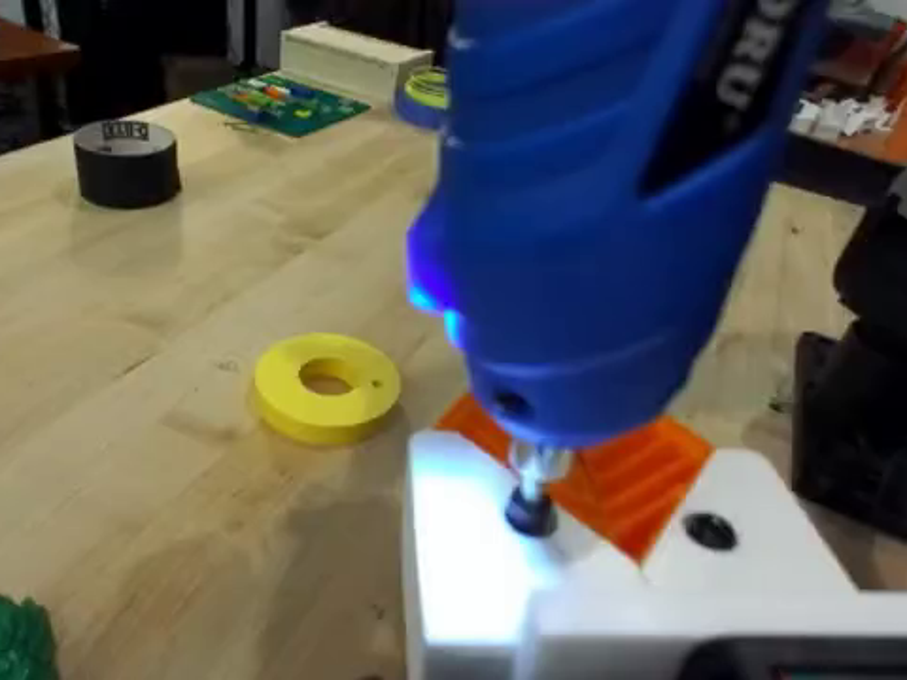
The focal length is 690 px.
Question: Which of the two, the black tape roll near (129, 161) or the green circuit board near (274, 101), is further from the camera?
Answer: green circuit board

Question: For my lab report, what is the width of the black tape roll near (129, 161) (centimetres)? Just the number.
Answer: 8.2

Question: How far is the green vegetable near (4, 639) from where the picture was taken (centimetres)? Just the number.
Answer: 25.8

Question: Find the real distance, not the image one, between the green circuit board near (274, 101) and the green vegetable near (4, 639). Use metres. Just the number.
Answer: 0.734

